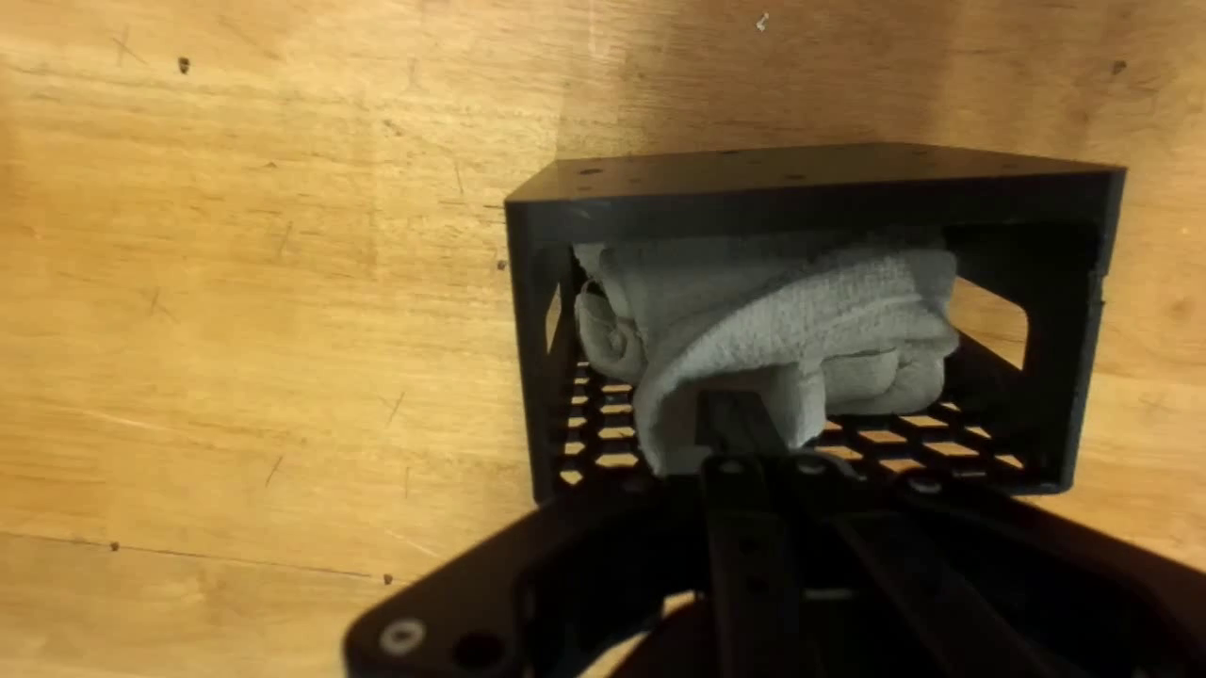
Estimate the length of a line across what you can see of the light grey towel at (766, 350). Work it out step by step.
True span ≈ 11.2 cm
Endpoints: (590, 360), (956, 341)
Span in pixels = √((956 − 590)² + (360 − 341)²) = 366 px
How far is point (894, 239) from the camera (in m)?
0.189
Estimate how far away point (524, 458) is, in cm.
31.9
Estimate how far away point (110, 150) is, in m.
0.279
